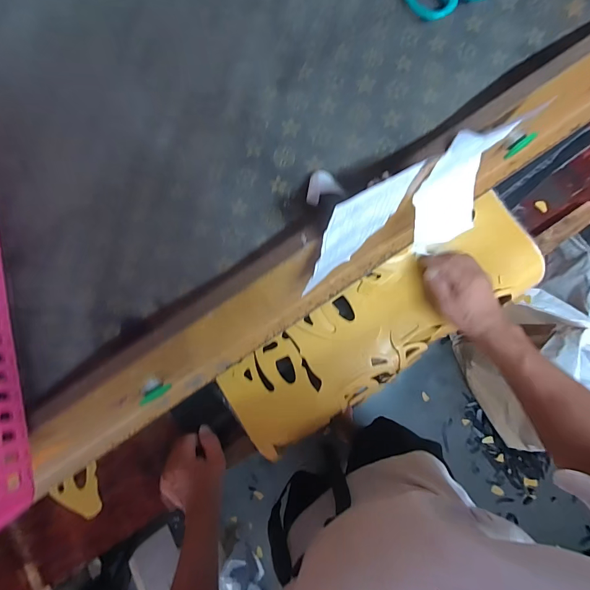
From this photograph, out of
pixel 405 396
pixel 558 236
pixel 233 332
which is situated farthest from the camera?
pixel 405 396

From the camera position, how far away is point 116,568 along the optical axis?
644 mm

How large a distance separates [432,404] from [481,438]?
21.3 cm

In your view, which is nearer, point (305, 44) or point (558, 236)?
point (305, 44)

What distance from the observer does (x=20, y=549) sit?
56.0 cm

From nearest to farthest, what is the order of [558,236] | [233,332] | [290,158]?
[290,158], [233,332], [558,236]

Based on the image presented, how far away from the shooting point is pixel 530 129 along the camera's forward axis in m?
0.533

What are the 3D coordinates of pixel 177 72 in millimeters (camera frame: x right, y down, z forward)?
(-114, -214, 333)

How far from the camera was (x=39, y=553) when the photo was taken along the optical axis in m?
0.563

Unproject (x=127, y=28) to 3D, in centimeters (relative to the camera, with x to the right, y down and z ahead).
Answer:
(-16.7, -26.4, 34.2)

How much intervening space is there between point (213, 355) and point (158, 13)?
41.2 cm

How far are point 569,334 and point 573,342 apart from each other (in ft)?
0.085

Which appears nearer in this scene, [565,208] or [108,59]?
[108,59]

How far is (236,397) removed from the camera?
22.24 inches

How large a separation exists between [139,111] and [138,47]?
7.1 centimetres

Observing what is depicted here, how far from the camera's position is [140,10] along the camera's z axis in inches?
13.57

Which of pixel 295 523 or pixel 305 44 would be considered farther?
pixel 295 523

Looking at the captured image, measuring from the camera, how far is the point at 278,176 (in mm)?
316

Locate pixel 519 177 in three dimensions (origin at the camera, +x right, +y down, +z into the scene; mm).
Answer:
(393, -206, 636)

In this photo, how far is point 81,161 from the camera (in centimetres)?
31.6

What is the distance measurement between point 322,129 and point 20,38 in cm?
32.1

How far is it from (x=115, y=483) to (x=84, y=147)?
0.544 metres

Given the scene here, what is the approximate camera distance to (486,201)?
0.601m
